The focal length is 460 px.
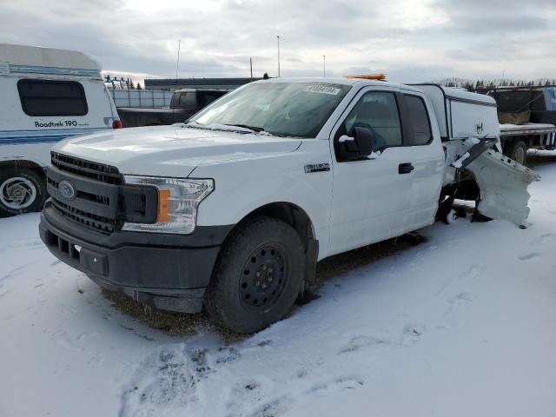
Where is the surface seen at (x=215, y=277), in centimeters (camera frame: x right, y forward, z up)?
(-41, 303, -46)

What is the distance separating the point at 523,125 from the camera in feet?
38.2

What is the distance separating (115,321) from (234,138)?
5.37ft

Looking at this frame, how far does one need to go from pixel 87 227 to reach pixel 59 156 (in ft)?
2.43

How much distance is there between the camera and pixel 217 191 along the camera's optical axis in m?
2.84

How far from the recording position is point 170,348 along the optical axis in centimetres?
307

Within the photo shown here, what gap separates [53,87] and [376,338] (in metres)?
6.47

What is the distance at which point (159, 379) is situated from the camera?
2.75 meters

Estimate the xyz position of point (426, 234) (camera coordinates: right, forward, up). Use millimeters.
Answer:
(1895, 5828, -326)

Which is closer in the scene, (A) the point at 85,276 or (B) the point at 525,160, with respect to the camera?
(A) the point at 85,276

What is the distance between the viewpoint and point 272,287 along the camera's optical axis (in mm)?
3395

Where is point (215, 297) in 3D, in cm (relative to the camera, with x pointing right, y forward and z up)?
(-42, 306, -59)

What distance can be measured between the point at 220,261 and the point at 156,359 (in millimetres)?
740

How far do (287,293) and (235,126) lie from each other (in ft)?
4.98

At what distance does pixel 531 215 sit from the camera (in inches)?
265

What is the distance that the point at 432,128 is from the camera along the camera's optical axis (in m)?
4.91

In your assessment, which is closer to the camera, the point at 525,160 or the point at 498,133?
the point at 498,133

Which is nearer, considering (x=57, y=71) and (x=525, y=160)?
(x=57, y=71)

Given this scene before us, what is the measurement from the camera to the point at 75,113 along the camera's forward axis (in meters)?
7.45

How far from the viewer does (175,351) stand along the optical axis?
3047 mm

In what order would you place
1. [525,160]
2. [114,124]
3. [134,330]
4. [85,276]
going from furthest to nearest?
[525,160]
[114,124]
[85,276]
[134,330]

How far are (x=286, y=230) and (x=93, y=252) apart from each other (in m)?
1.31

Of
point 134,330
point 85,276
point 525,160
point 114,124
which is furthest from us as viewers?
point 525,160
